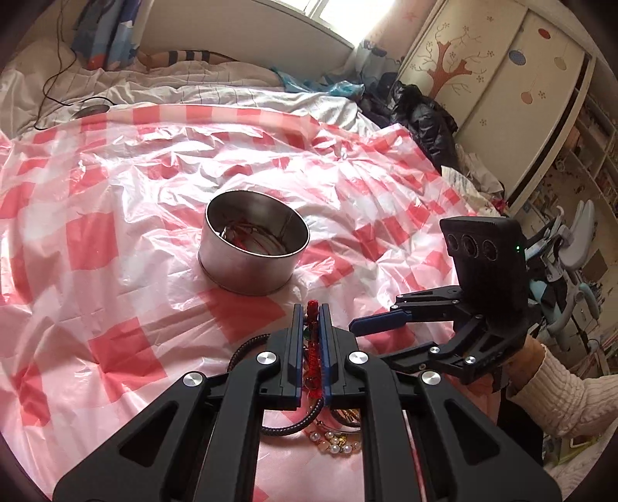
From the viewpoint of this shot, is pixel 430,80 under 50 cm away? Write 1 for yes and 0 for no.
0
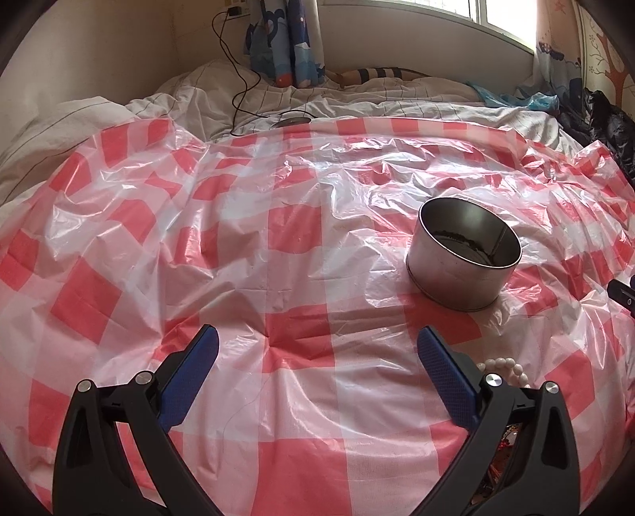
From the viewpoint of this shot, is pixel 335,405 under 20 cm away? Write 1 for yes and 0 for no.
1
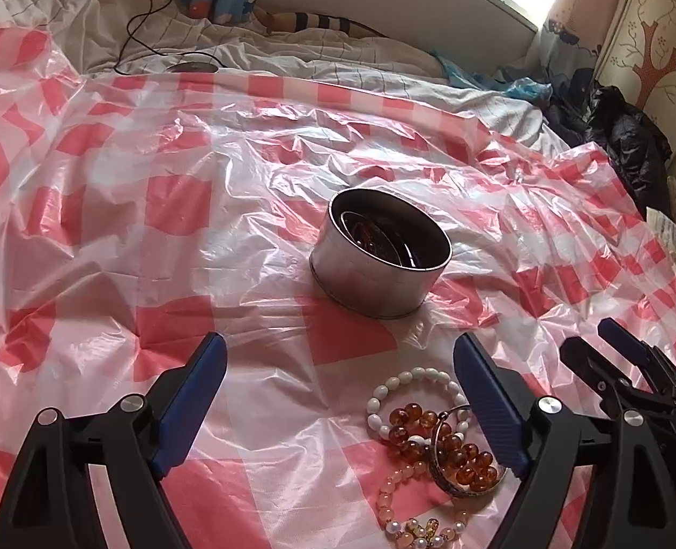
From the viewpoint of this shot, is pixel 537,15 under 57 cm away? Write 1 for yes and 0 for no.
0
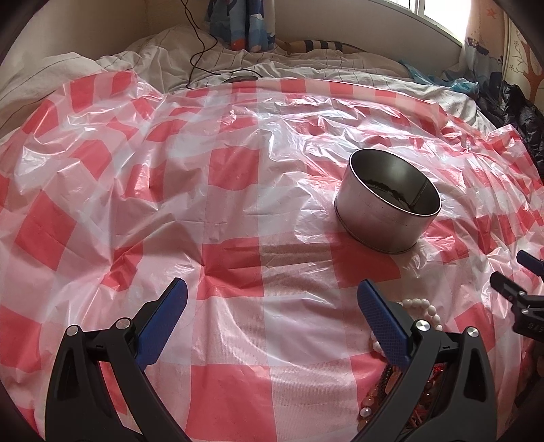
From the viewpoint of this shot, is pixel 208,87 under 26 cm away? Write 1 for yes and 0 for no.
0
